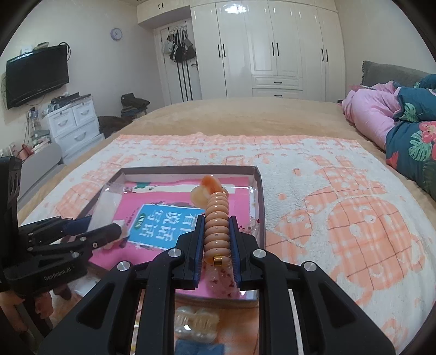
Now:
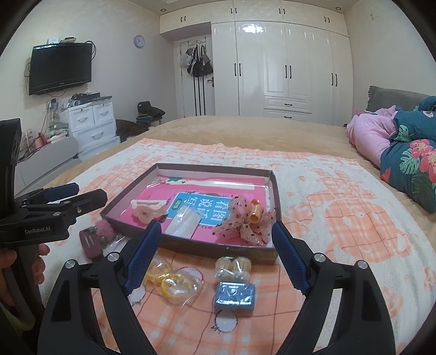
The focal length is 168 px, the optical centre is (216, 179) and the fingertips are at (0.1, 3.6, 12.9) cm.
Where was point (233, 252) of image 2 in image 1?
[196, 301]
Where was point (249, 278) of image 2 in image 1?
[215, 336]
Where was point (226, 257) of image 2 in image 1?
[185, 308]
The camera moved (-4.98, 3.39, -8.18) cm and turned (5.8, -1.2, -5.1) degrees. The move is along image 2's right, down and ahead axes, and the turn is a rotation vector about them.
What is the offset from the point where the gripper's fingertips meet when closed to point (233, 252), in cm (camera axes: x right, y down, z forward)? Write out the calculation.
In image 1: (196, 301)
Lens distortion: too large to triangulate
Depth ≈ 20.1 cm
Right of the camera ≈ 2.2 cm
Down from the camera ≈ 9.3 cm
Offset = (right, down, depth) - fingertips = (2.2, 9.3, 20.1) - (0.1, 3.6, 12.9) = (2.1, 5.7, 7.2) cm
Between the fingers? no
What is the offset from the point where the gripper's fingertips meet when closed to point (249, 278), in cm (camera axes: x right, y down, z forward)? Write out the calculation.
In image 1: (215, 336)
Lens distortion: too large to triangulate
Depth ≈ 16.6 cm
Right of the camera ≈ 3.8 cm
Down from the camera ≈ 11.3 cm
Offset = (right, down, depth) - fingertips = (3.8, 11.3, 16.6) - (0.1, 3.6, 12.9) = (3.7, 7.7, 3.7) cm
Between the fingers? no
